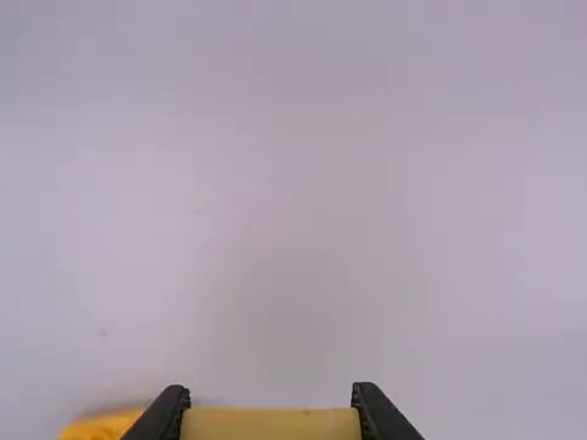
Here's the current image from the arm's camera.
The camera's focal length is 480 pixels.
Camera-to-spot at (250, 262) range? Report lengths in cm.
21.9 centimetres
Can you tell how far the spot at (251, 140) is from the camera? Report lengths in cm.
22.3 centimetres
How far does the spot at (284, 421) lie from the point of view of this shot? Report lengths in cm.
7.9 centimetres
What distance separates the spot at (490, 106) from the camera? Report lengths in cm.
23.6 centimetres
